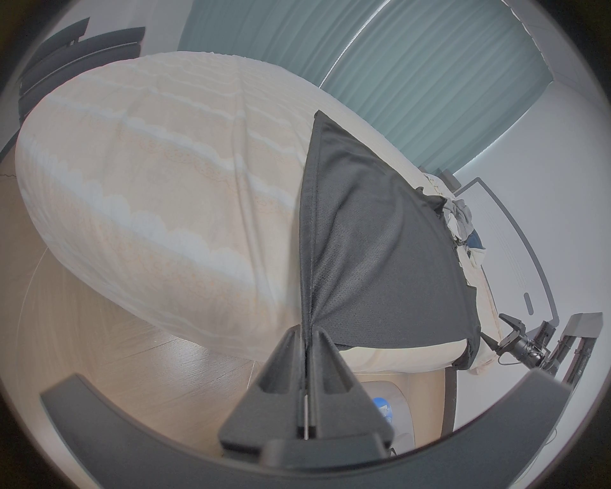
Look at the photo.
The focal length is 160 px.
Let me check the distance from the surface at [217, 281] to the surface at [240, 244]. In centimeters, please. Digits only. Answer: 2.6
How far into the scene is the surface at [180, 129], counting from the camera (centimeters)? Digits only. Answer: 10.6
Need depth of the surface at [217, 281] from the camera. In centimeters, please. Digits only. Answer: 8.8
